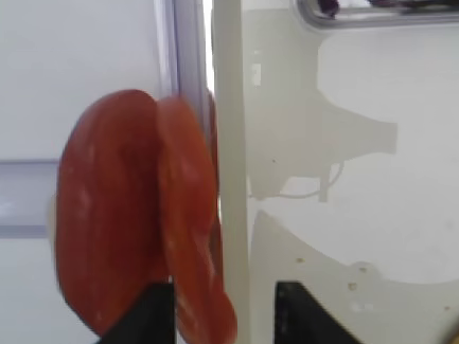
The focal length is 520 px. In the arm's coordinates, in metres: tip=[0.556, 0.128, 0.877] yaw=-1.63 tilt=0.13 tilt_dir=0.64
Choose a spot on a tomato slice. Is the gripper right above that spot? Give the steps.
Tomato slice: at (189, 192)
Going straight down, the gripper lands at: (241, 205)
Gap right in the image ≈ -0.013 m
Gap up in the image ≈ 0.022 m
Image right, in the arm's axes = (cos(yaw), sin(yaw)) = (cos(-1.63), sin(-1.63)) = (-0.059, -0.998)
Image up, in the arm's axes = (-sin(yaw), cos(yaw)) = (0.998, -0.059)
Move = gap right * image right + gap up * image up = -0.013 * (-0.059, -0.998) + 0.022 * (0.998, -0.059) = (0.023, 0.012) m
Target = tip + move = (0.556, 0.128) + (0.023, 0.012) = (0.579, 0.140) m
Distance to move = sqrt(0.023^2 + 0.012^2) = 0.026 m
Lined up (within 0.02 m)? 0.026 >= 0.02, so no
